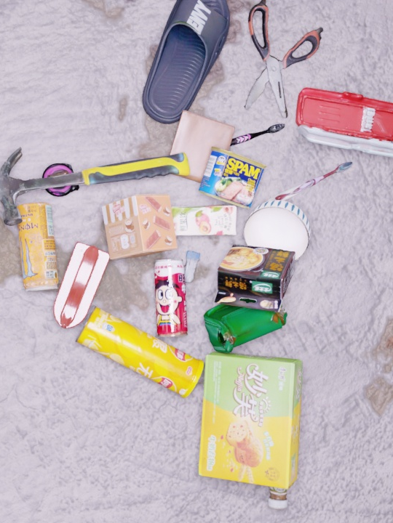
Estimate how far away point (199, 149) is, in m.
1.174
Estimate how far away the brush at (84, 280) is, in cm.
112.0
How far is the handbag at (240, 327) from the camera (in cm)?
114.3
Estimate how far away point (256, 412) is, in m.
1.093
